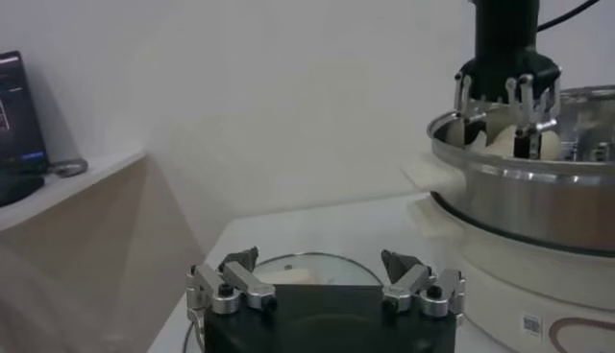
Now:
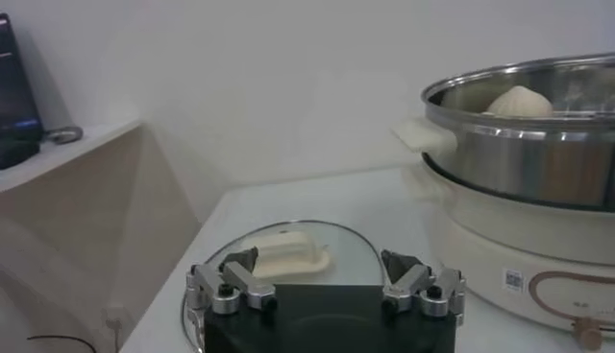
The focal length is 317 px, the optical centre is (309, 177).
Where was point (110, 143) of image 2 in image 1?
[115, 174]
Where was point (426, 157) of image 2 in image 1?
[435, 196]
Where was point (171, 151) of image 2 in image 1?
[175, 181]
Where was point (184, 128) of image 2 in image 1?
[189, 158]
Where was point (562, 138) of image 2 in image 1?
[574, 182]
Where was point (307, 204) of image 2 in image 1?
[311, 236]
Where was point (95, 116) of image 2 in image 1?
[100, 147]
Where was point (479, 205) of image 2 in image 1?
[490, 246]
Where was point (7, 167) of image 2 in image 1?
[10, 202]
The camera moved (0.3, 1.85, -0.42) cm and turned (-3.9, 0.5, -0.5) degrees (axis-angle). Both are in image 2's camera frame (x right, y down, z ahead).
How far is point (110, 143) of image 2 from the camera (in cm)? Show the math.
In image 1: (115, 174)
Lens distortion: small
With the camera's turn undone = (115, 174) rotated by (3.9, -0.5, 0.5) degrees = (111, 151)
Disparity in y = 151 - 143 = 8 px, too small to triangulate
Estimated depth ≈ 78.3 cm
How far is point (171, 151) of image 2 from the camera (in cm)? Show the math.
In image 1: (175, 181)
Lens distortion: small
With the camera's turn undone = (175, 181) rotated by (3.9, -0.5, 0.5) degrees = (172, 158)
Disparity in y = 158 - 151 = 7 px, too small to triangulate
Estimated depth ≈ 77.4 cm
